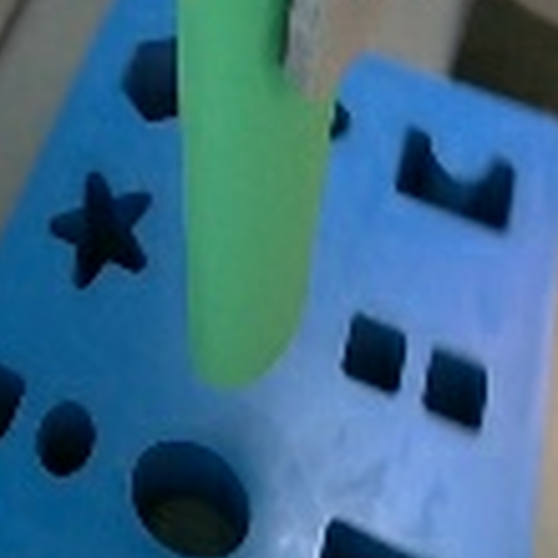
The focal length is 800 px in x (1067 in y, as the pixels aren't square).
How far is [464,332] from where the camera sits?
0.336 metres

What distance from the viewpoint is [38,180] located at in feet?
1.148

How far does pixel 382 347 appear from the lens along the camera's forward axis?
1.142 ft

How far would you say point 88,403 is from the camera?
0.313 meters

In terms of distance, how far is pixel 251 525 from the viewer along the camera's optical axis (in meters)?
0.301

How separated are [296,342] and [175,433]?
0.185 ft

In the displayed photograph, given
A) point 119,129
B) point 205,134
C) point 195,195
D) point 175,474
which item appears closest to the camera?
point 205,134

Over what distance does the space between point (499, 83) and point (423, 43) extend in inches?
2.01

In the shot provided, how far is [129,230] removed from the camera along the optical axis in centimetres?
36.7

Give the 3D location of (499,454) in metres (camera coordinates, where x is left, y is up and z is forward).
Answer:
(-0.083, -0.049, 0.318)

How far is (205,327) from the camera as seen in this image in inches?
8.78

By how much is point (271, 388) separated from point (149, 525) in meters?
0.071

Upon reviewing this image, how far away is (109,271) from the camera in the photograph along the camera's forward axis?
1.099 ft

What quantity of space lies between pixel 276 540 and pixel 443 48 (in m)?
0.255

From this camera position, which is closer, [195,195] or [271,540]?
[195,195]

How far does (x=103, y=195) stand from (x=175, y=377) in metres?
0.081

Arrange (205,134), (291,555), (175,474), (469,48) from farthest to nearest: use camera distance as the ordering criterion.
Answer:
1. (469,48)
2. (175,474)
3. (291,555)
4. (205,134)

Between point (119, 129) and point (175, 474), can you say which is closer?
point (175, 474)

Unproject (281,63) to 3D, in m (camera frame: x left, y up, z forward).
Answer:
(0.000, 0.030, 0.147)

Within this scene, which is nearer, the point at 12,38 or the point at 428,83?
the point at 428,83

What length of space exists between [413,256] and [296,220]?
165mm

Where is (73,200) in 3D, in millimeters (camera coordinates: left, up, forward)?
(91, 26, 348)

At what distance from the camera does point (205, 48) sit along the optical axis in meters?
0.145
